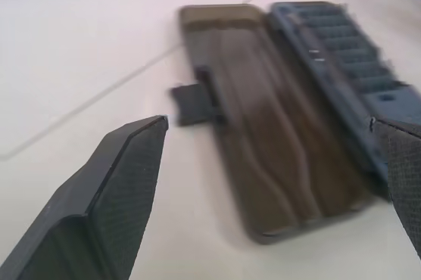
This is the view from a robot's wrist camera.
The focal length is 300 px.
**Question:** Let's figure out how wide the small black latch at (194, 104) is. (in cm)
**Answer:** 2.2 centimeters

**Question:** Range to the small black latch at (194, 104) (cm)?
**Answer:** About 20.4 centimeters from the camera.

